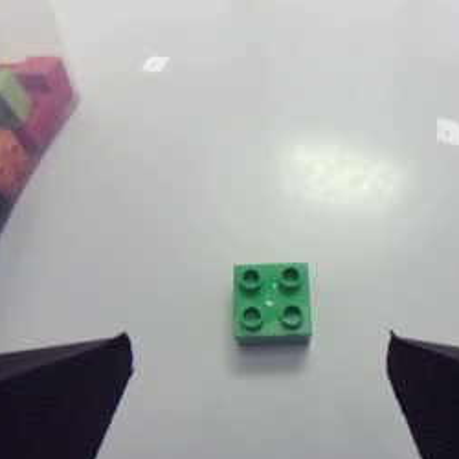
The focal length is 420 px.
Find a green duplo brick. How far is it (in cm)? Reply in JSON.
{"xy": [274, 300], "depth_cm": 17.0}
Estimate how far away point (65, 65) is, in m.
0.23
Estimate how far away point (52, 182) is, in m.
0.23
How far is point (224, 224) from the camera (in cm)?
20.6
